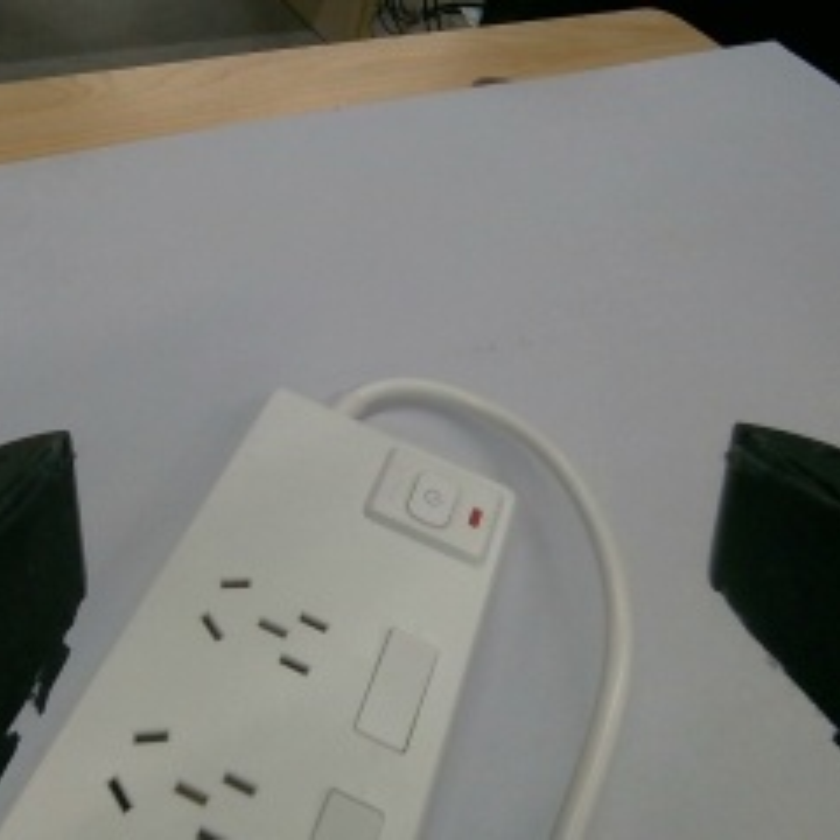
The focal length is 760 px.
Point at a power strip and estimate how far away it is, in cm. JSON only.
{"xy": [260, 726], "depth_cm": 18.3}
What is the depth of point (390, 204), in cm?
35.9
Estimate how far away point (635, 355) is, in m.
0.325
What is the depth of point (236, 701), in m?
0.185
